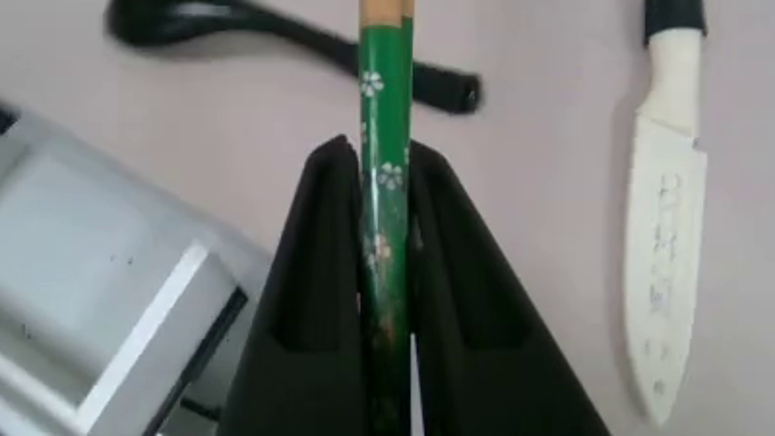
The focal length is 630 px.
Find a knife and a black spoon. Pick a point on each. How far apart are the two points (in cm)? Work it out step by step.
Knife: at (669, 159), depth ~ 21.5 cm
Black spoon: at (169, 8), depth ~ 24.1 cm
Offset in the image plane ~ 18.7 cm
Depth offset = 24.1 - 21.5 = 2.6 cm
Straight-line distance = sqrt(offset in the image plane**2 + depth offset**2) = sqrt(18.7**2 + 2.6**2) = 18.9 cm
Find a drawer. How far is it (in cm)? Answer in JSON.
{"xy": [22, 272], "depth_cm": 66.7}
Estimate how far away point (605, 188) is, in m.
0.222
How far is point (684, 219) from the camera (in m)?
0.207
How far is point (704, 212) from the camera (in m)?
0.217
